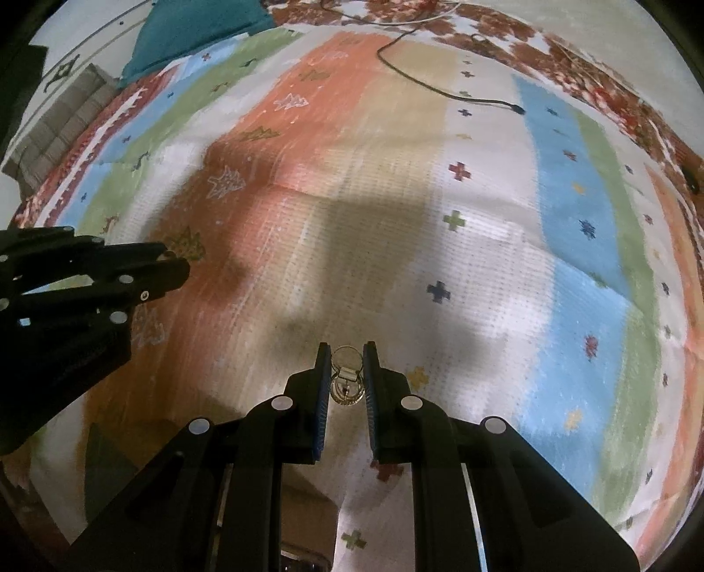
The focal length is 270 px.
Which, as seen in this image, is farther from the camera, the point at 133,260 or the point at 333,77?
the point at 333,77

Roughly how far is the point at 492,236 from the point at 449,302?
6.2 centimetres

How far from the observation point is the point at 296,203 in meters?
0.193

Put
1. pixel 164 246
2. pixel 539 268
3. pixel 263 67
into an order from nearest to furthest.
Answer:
pixel 164 246
pixel 539 268
pixel 263 67

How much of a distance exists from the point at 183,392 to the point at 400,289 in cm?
16.1

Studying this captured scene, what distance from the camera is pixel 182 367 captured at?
0.151 meters

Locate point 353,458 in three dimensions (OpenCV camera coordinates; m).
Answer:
(0.001, 0.099, 0.135)

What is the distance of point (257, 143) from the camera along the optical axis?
0.216 meters

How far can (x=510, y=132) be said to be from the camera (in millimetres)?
224

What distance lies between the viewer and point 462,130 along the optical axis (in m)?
0.221

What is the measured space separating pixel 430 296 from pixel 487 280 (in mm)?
43

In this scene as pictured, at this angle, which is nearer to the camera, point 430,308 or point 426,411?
point 426,411

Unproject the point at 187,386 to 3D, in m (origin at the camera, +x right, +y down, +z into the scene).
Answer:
(-0.109, 0.065, 0.147)

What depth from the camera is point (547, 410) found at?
135 millimetres

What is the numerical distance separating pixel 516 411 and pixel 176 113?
1.601 ft

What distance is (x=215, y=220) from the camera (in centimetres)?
19.0

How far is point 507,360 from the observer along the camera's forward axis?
0.148 meters

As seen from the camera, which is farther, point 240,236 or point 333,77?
point 333,77

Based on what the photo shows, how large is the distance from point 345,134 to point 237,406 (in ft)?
0.767

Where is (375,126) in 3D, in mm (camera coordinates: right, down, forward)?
(23, -153, 223)

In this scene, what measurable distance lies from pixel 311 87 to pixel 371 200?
19.1cm

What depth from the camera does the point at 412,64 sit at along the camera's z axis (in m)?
0.272

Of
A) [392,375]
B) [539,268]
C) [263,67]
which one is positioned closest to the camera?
[392,375]
